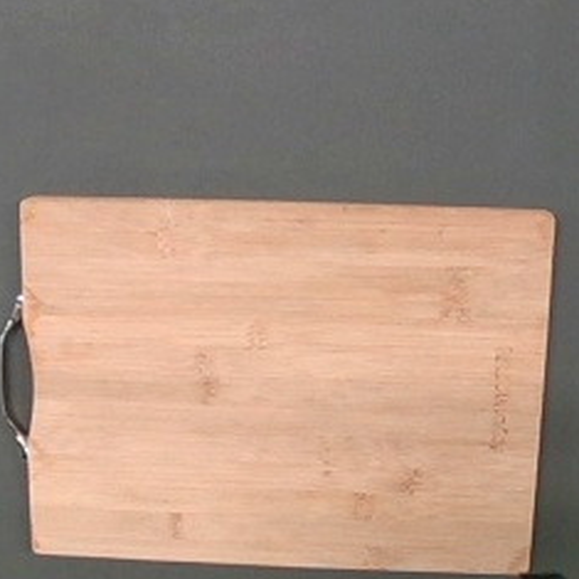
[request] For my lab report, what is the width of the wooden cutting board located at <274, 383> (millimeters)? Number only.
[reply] 325
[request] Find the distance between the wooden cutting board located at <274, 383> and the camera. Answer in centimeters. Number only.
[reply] 61.1
